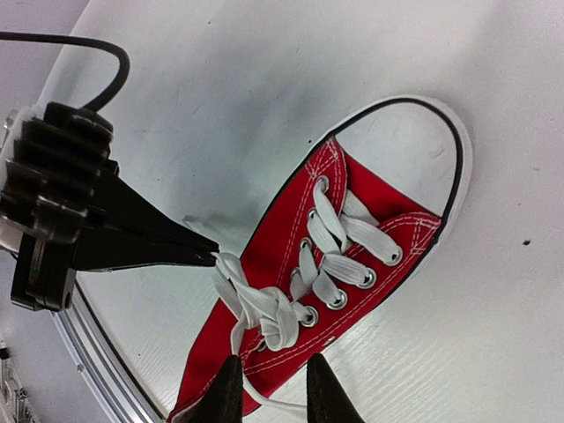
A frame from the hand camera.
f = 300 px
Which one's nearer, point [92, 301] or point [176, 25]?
point [176, 25]
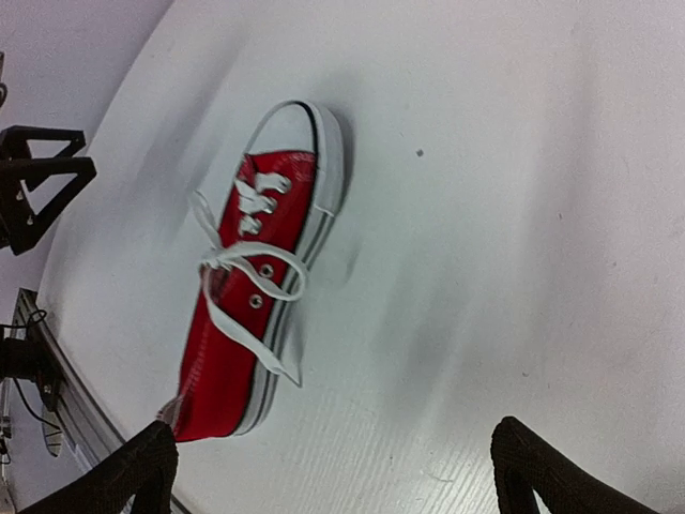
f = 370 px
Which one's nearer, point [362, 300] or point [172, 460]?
point [172, 460]
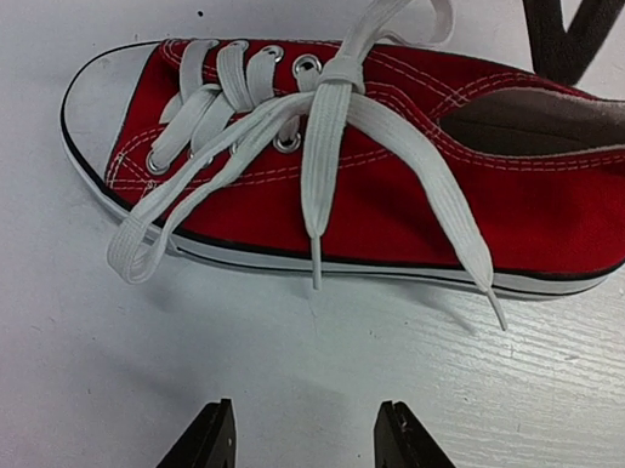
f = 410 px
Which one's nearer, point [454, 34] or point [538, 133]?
point [538, 133]
